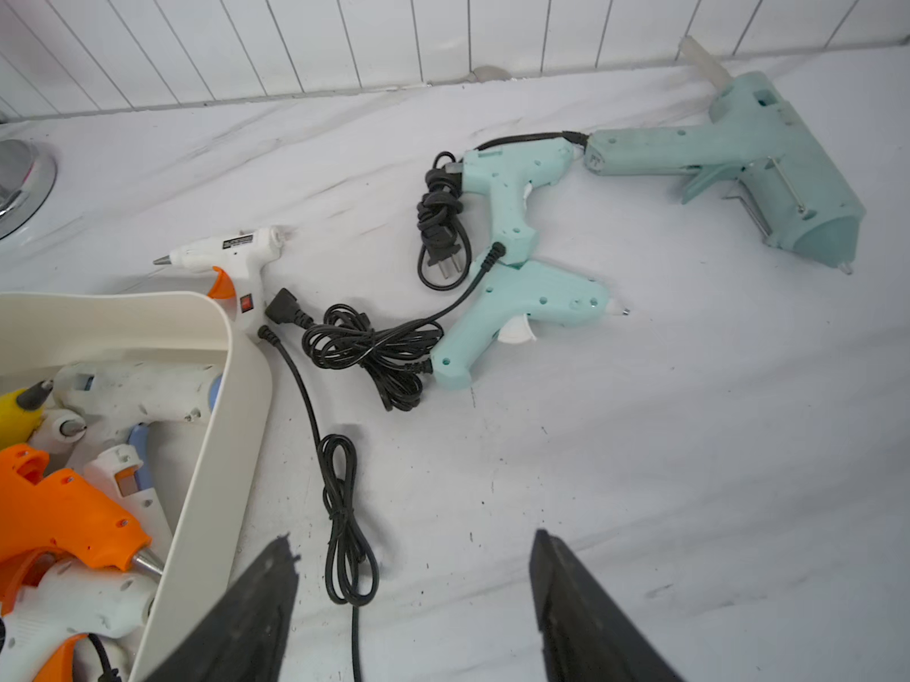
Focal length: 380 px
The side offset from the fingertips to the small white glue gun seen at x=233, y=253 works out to 170 mm to the left.
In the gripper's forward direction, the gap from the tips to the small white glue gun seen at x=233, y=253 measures 279 mm.
